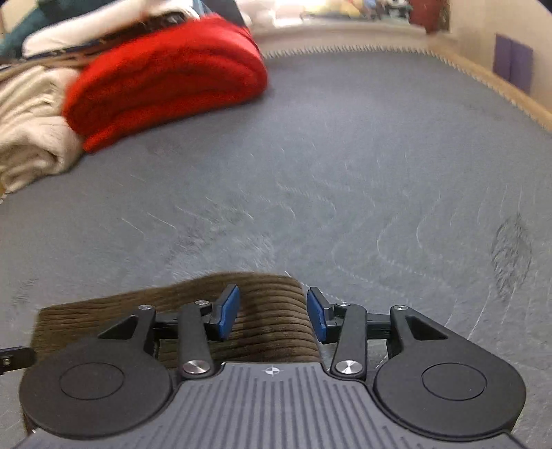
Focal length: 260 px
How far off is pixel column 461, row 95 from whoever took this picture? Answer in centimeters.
About 55.0 centimeters.
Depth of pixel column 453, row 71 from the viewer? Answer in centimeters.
About 71.8 centimeters.
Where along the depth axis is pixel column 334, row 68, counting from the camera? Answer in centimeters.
About 75.5 centimeters.
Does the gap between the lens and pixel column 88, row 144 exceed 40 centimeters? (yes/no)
Yes.
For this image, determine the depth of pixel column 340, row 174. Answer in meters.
About 0.373 meters.
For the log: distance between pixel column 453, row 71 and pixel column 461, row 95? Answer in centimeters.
About 33.8 centimeters.
